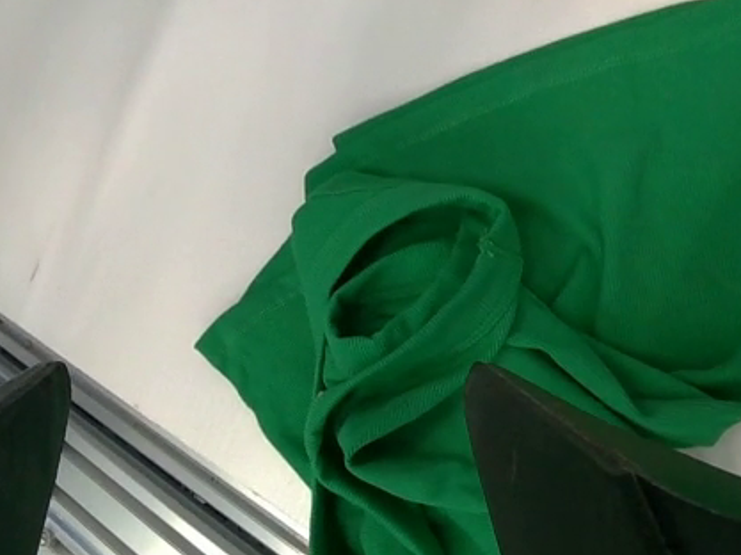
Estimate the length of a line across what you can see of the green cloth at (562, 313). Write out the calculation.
Actual size ≈ 22.7 cm
Edge pixels: (339, 135), (717, 437)
Size in pixels = sqrt((717 - 339)^2 + (437 - 135)^2) = 484 px
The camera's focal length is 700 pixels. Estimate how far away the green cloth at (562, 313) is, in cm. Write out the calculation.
Distance from the camera = focal length * actual size / size in pixels = 700 * 22.7 / 484 = 32.8 cm
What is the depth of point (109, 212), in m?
0.486
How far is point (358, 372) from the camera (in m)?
0.313
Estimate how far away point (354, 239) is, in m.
0.330
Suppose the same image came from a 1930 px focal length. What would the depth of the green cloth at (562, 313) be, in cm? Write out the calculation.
Distance from the camera = focal length * actual size / size in pixels = 1930 * 22.7 / 484 = 90.5 cm
